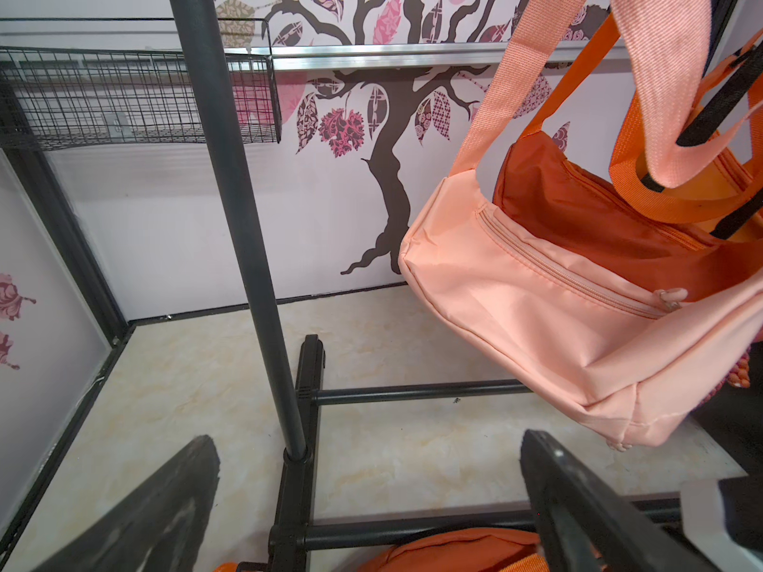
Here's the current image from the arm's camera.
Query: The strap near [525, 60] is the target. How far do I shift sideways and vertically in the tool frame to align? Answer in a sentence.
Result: It's 4.9 inches right and 4.5 inches up.
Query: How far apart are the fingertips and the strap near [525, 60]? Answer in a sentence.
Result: It measures 11.3 inches.
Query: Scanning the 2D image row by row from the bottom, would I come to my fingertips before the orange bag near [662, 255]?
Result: Yes.
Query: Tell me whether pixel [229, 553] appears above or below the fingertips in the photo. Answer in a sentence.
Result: Pixel [229, 553] appears below the fingertips in the photo.
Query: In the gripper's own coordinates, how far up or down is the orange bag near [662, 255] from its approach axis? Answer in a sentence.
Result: Move the gripper 1.0 inches down.
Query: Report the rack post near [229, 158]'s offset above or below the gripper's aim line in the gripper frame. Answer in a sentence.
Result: It's 2.3 inches up in the gripper's frame.
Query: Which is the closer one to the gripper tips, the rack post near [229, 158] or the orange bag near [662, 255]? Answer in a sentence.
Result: My pick is the rack post.
